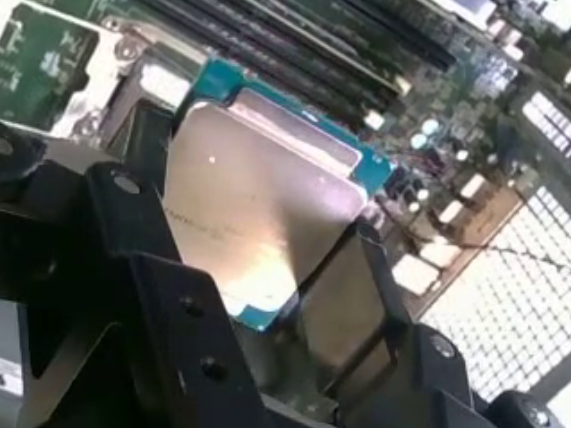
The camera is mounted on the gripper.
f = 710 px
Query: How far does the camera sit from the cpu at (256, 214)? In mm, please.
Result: 144 millimetres
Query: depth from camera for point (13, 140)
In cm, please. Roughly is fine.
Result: 10 centimetres
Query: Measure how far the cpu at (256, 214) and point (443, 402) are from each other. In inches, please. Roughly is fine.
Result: 2 inches
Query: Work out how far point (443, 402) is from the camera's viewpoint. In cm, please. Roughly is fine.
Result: 10 centimetres
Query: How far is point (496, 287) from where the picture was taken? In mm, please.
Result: 343 millimetres
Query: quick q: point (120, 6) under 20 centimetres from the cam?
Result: no
